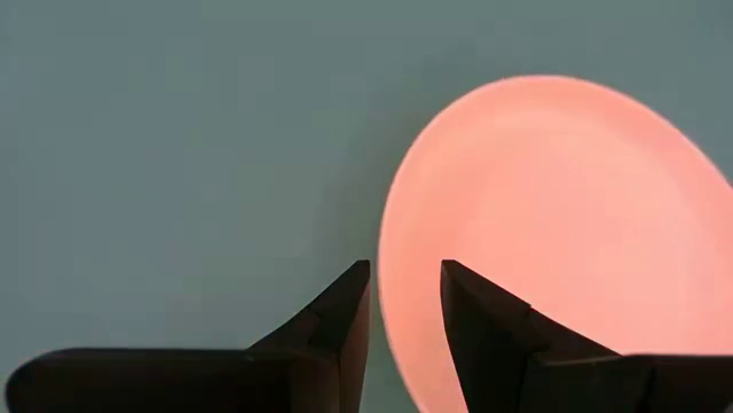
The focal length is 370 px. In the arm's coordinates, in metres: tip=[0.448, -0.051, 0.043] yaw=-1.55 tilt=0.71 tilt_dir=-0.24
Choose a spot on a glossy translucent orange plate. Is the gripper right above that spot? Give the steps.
Glossy translucent orange plate: pixel (556, 189)
Spot straight below the gripper: (370, 293)
Offset right in the image ~ 0.092 m
Offset up in the image ~ 0.051 m
Image right, in the arm's axes = (cos(yaw), sin(yaw)) = (cos(-1.55), sin(-1.55)) = (0.021, -1.000)
Image up, in the arm's axes = (-sin(yaw), cos(yaw)) = (1.000, 0.021)
Move = offset right * image right + offset up * image up = 0.092 * (0.021, -1.000) + 0.051 * (1.000, 0.021) = (0.053, -0.091) m
New position = tip + move = (0.448, -0.051) + (0.053, -0.091) = (0.501, -0.142) m
Distance to move = sqrt(0.053**2 + (-0.091)**2) = 0.105 m
Lined up (within 0.02 m)? 0.105 >= 0.02, so no
